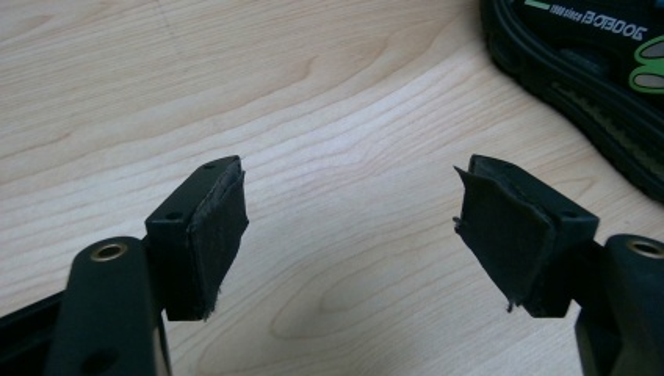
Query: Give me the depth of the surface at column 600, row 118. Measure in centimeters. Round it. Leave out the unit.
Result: 17
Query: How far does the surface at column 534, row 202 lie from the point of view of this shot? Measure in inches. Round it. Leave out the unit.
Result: 3
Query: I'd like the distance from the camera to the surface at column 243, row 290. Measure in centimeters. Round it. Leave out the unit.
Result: 14
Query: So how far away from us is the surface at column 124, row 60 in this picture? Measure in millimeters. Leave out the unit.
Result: 194
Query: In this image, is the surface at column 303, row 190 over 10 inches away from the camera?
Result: Nope
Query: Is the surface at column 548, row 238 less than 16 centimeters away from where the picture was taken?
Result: Yep
